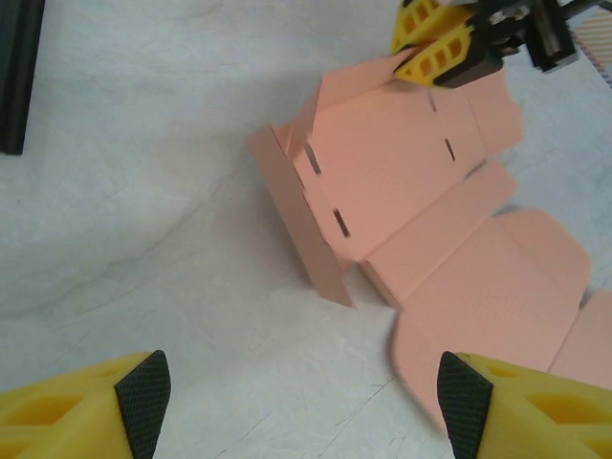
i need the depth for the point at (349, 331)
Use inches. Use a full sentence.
The point at (349, 331) sits 9.0 in from the camera.
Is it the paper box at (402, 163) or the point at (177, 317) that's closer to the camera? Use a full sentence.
Out of the paper box at (402, 163) and the point at (177, 317), closest to the camera is the point at (177, 317).
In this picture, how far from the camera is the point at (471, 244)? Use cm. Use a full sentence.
From the lens, the point at (471, 244) is about 29.3 cm away.
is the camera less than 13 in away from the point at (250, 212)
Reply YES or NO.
YES
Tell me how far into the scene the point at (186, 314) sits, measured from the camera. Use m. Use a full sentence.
The depth of the point at (186, 314) is 0.197 m.
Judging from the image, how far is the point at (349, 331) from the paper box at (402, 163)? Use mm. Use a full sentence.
The point at (349, 331) and the paper box at (402, 163) sit about 132 mm from each other.
